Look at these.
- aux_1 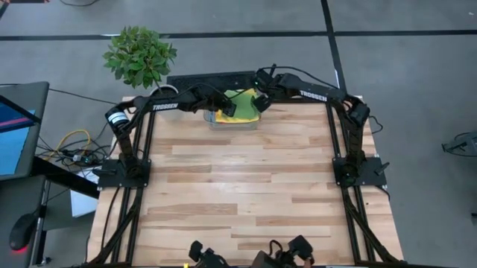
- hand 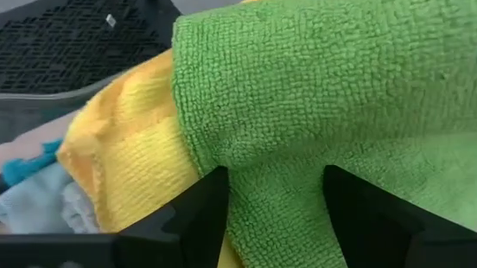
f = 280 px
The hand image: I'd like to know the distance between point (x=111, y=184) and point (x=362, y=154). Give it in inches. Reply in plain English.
About 4 inches, straight-line.
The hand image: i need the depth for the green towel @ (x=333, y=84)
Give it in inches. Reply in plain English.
Close to 4 inches.
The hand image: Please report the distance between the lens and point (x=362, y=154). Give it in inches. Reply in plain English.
4 inches or so.
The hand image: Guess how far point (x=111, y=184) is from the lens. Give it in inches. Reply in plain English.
Point (x=111, y=184) sits about 4 inches away.
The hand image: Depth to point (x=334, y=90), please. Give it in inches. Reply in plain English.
It's about 4 inches away.
